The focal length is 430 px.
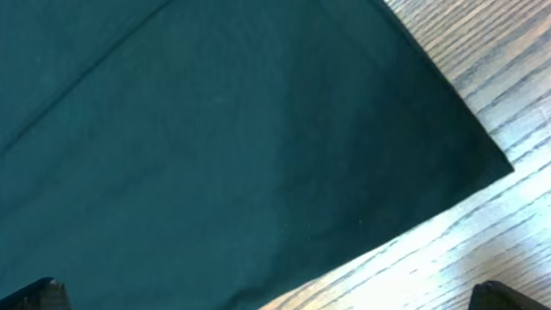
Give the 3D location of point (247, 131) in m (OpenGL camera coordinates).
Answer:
(-0.016, 0.013, -0.240)

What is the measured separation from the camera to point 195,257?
28.1 cm

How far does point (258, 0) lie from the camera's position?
212mm

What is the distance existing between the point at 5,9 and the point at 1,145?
89 millimetres

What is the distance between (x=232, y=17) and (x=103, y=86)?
3.49 inches

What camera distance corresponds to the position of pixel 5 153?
281 mm

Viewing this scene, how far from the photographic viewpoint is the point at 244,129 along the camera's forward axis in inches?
9.44

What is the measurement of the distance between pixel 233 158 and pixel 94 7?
0.370 ft

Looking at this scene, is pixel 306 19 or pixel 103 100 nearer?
pixel 306 19

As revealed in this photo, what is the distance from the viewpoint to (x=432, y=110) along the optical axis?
214 millimetres

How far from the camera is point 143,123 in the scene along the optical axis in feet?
0.82

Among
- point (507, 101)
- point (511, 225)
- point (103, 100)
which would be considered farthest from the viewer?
point (103, 100)

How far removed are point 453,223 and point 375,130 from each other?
2.68 inches

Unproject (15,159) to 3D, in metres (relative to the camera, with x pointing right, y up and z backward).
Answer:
(-0.173, -0.003, -0.281)

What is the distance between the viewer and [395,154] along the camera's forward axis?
227mm

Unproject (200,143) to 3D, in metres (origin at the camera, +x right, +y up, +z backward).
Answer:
(-0.043, 0.007, -0.249)

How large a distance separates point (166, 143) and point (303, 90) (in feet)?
0.29

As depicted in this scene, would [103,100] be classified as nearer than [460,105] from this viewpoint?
No

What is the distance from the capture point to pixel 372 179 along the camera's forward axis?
0.23 m

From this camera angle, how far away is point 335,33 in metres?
0.21

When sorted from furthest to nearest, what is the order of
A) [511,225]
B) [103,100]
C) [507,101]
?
[103,100] → [511,225] → [507,101]

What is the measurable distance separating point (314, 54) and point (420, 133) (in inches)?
2.64

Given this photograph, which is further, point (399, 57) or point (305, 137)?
point (305, 137)
